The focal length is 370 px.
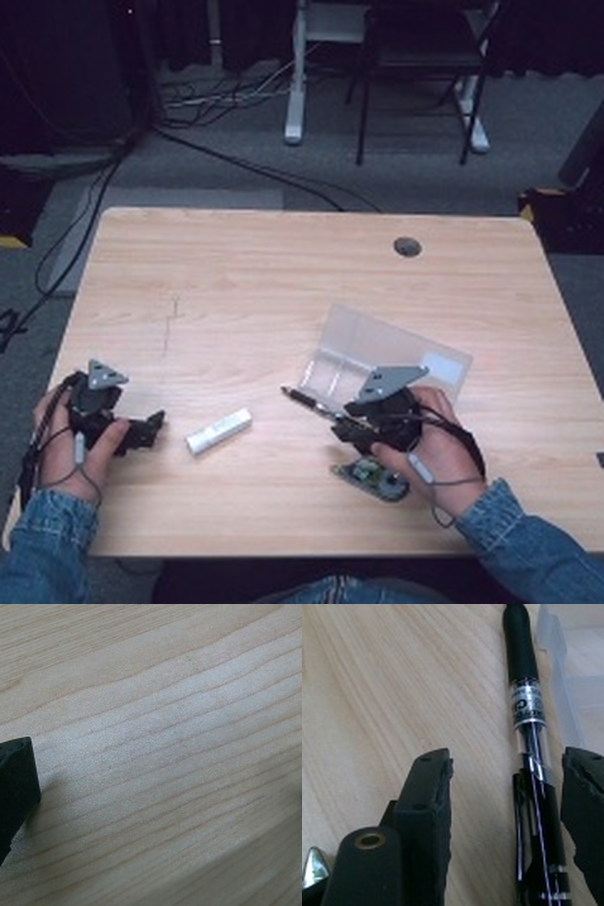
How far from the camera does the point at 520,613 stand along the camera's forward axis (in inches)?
6.01

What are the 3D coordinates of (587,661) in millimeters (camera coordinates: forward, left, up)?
(150, -57, 39)

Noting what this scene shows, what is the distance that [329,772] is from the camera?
0.440 feet

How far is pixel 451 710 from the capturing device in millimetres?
143

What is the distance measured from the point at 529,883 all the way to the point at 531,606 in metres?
0.12

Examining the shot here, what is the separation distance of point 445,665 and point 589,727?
0.209 feet

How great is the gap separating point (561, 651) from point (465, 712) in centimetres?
4.4

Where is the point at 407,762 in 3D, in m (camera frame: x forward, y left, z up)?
(0.135, 0.016, -0.003)

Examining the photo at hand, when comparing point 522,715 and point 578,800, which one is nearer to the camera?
point 578,800

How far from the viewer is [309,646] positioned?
15.9cm

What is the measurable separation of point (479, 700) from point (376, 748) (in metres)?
0.04

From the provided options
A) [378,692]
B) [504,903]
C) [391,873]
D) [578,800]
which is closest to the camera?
[391,873]

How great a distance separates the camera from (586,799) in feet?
0.26

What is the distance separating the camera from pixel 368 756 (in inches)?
5.37

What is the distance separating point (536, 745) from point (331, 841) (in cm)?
7.5

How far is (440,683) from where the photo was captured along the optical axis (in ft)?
0.49

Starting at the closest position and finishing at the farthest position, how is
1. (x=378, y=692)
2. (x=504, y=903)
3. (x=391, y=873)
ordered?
1. (x=391, y=873)
2. (x=504, y=903)
3. (x=378, y=692)

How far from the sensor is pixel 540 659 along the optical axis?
15.2 centimetres

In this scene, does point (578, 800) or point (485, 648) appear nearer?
point (578, 800)

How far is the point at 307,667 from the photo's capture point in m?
0.15

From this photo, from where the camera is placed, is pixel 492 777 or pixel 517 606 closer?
pixel 492 777

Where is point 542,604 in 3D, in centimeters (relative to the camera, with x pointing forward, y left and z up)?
(14.6, -3.7, 6.2)
